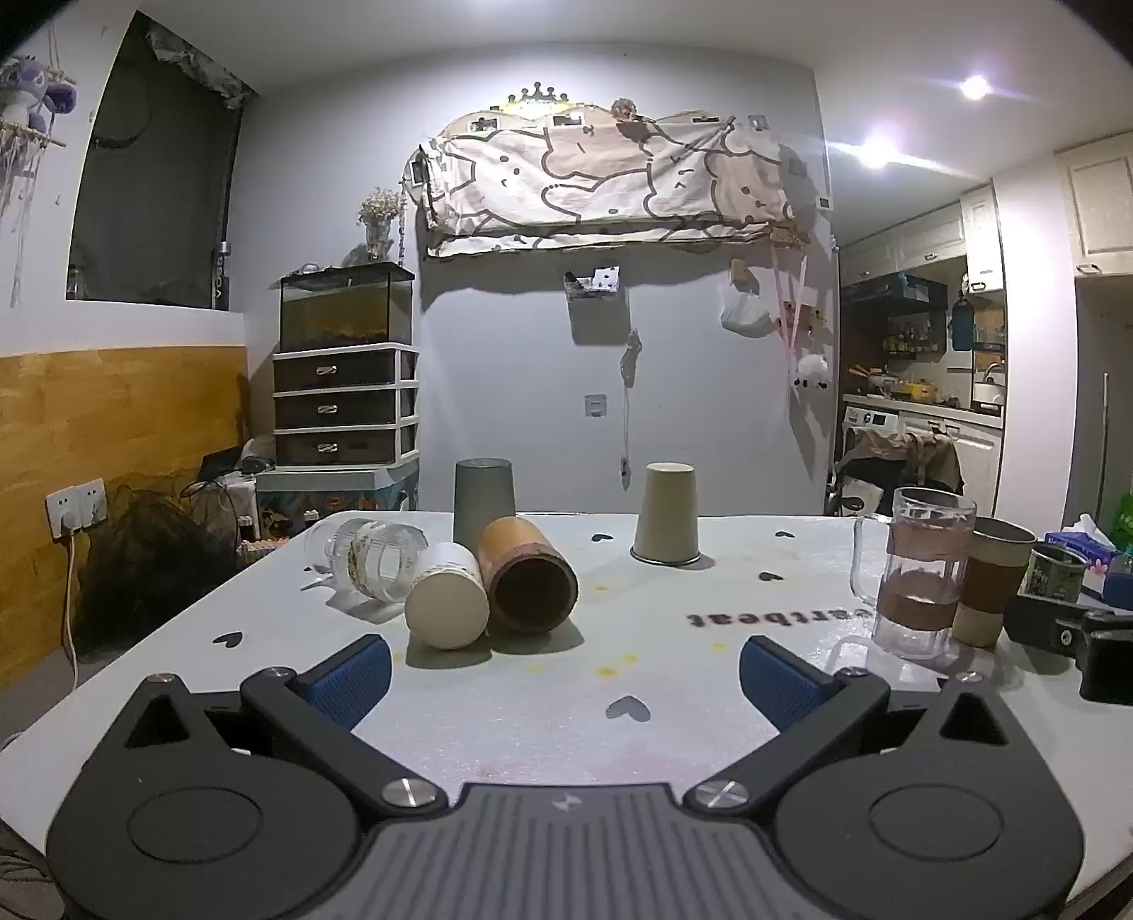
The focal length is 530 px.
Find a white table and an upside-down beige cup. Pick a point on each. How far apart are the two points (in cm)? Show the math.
White table: pixel (553, 715), depth: about 32.0 cm
Upside-down beige cup: pixel (665, 512), depth: about 58.0 cm
Offset across the image: about 17.7 cm
Depth offset = 58.0 - 32.0 = 26.0 cm
Distance = sqrt(offset across the image^2 + depth offset^2) = sqrt(17.7^2 + 26.0^2) = 31.5 cm
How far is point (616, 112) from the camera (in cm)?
106.7
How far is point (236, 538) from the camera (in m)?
1.010
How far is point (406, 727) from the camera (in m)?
0.302
